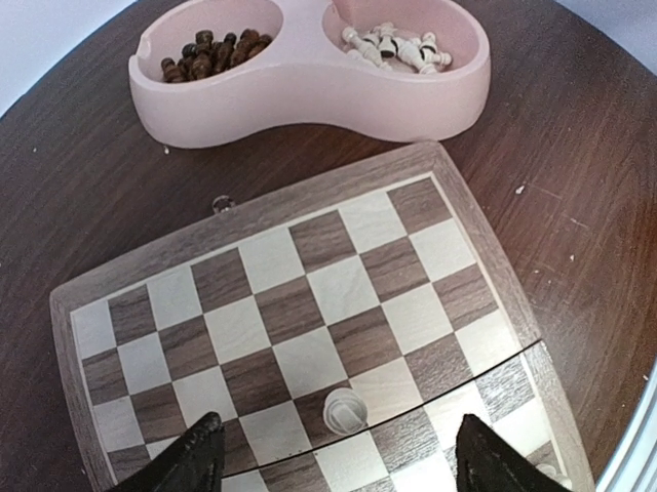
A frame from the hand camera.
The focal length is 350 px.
Query: quick check: the pink bowl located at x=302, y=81 left or right of the tool tip
[A] right [B] left
Result: [B]
Query: Work out how far the gripper fingertips are from the checkered wooden board located at x=368, y=296.
[A] 186 millimetres [B] 95 millimetres
Result: [B]
Query: Compute the distance along the gripper's forward axis from the finger tips to the pink bowl.
[A] 253 millimetres [B] 496 millimetres [C] 181 millimetres [D] 354 millimetres
Result: [C]
Query: Should the gripper go up or down in the onboard camera view so it's aimed squarely at the pink bowl?
[A] up [B] down
Result: [A]
